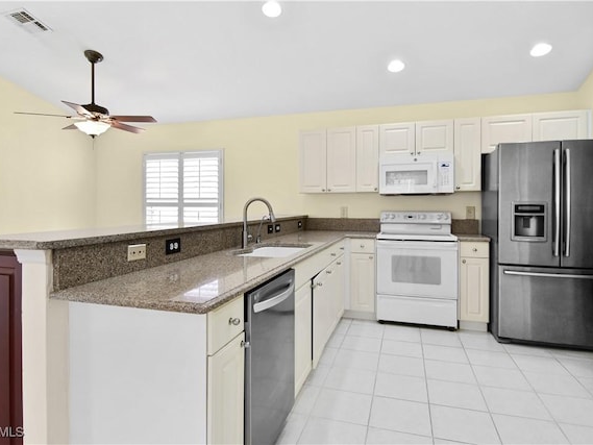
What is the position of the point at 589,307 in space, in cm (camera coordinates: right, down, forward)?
(238, 70, 290)

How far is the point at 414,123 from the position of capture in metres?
3.75

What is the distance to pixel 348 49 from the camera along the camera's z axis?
10.7ft

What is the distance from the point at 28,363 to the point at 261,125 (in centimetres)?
399

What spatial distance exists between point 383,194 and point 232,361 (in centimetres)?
303

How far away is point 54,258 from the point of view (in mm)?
1211

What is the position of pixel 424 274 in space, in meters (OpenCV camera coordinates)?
(1.25, 0.51, 3.44)

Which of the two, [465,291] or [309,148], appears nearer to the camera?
[465,291]

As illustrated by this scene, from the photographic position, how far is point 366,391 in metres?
2.26

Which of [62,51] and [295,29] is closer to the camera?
[295,29]

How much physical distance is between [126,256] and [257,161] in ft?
11.1

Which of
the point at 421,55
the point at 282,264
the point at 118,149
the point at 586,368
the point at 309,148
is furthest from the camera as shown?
the point at 118,149

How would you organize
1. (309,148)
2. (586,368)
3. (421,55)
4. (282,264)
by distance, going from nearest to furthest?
(282,264) → (586,368) → (421,55) → (309,148)

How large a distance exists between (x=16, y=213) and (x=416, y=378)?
4.85 metres

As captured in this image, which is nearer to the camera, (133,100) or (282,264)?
(282,264)

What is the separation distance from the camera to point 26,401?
122cm

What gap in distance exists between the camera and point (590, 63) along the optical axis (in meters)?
3.21

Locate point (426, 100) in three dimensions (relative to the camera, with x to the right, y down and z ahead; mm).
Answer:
(1496, -1403, 4038)

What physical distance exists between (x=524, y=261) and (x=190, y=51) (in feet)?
12.0

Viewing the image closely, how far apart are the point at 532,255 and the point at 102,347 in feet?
10.6

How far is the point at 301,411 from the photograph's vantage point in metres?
2.04

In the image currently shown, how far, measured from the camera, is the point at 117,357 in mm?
1182

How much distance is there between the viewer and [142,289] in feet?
4.13
